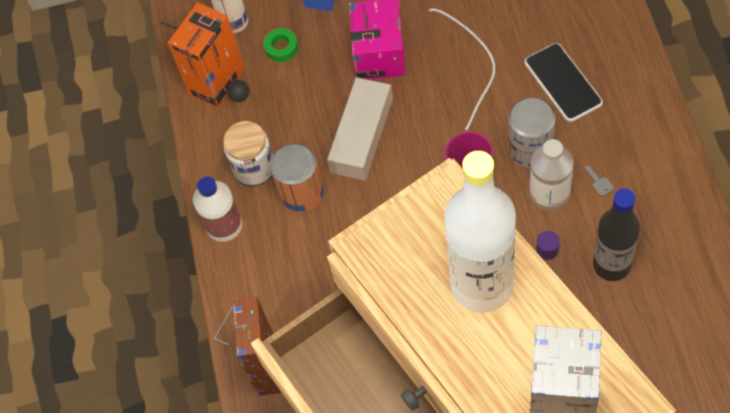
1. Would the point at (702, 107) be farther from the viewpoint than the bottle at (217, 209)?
Yes
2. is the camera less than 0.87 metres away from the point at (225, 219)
No
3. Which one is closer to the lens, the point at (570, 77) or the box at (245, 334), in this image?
The box at (245, 334)
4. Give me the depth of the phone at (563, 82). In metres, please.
2.17 metres
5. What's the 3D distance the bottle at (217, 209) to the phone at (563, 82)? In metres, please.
0.63 metres
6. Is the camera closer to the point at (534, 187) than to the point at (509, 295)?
No
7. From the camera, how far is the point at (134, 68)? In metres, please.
3.36 metres
